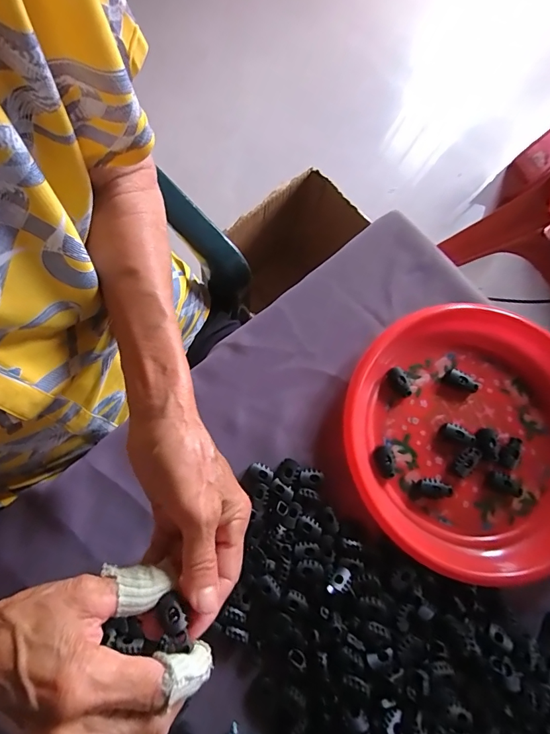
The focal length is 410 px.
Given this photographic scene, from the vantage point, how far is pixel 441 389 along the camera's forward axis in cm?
41.2

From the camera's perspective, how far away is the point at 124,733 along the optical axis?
7.90 inches

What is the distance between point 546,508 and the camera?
0.41 m

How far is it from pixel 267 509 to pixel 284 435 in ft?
0.21

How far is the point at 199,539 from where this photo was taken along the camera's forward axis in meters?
0.24

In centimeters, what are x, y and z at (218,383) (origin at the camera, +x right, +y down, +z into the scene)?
(-5.5, 1.4, 38.8)

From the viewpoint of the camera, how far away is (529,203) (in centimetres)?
75.3

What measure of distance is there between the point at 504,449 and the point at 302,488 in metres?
0.19

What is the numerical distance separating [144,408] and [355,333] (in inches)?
9.04

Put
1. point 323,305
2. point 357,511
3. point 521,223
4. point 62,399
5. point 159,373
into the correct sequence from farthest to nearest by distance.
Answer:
point 521,223, point 323,305, point 357,511, point 62,399, point 159,373

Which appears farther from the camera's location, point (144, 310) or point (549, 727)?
point (549, 727)

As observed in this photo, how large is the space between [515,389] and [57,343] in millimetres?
412

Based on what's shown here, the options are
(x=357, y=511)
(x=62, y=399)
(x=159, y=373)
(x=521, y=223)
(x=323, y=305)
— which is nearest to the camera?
(x=159, y=373)

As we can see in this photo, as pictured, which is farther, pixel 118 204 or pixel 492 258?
pixel 492 258

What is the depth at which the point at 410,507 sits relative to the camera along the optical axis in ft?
1.28

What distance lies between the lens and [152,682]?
20.4 centimetres

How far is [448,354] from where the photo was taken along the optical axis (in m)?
0.42

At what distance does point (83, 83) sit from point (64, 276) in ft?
0.38

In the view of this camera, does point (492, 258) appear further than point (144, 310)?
Yes

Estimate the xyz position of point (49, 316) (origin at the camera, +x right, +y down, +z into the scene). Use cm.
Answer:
(-16.2, -3.7, 27.7)

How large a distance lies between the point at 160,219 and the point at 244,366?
155 mm

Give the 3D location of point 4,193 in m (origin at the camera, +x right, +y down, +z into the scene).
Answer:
(-0.137, -0.088, 0.189)

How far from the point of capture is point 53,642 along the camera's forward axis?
0.20 m
